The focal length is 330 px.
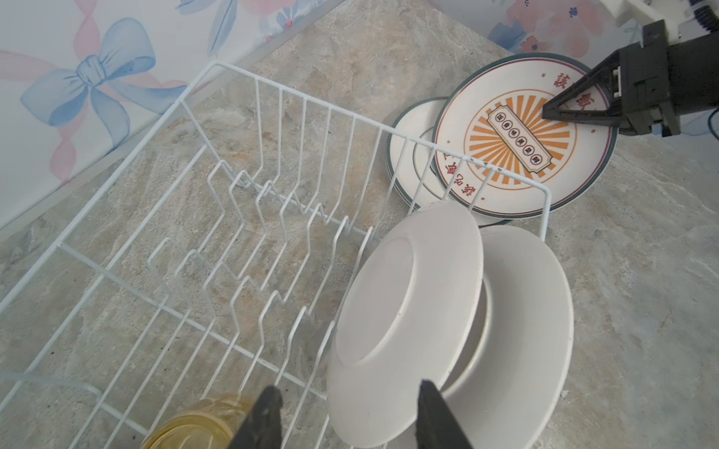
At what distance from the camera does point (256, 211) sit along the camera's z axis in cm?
37.8

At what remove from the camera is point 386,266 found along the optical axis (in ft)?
0.842

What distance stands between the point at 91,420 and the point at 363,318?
0.255 meters

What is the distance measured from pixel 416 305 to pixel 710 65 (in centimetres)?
29.2

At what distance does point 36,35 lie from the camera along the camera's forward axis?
29.3cm

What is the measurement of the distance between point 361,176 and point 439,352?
0.842ft

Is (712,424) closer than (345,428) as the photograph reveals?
No

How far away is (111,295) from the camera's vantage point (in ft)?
1.073

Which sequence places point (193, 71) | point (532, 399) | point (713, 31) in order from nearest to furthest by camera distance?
point (532, 399) < point (713, 31) < point (193, 71)

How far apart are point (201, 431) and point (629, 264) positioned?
448mm

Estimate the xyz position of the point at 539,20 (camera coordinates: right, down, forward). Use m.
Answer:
(0.280, -0.299, 0.526)

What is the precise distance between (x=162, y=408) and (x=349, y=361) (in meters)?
0.183

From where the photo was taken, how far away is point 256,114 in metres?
0.435

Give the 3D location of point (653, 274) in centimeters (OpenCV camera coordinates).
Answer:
(32.6, 5.1, 39.2)

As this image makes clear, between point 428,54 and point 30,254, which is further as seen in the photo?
point 428,54

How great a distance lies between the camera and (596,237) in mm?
405

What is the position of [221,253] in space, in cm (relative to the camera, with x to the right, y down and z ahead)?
(-14.9, 2.9, 35.5)

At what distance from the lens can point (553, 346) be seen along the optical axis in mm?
186

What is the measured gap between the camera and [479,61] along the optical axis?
511 millimetres

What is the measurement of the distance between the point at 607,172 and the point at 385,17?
389 mm

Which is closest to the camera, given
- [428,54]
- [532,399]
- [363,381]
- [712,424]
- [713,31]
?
[532,399]

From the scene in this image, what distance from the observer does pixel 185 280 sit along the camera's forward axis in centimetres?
34.0

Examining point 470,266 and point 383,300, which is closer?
point 470,266
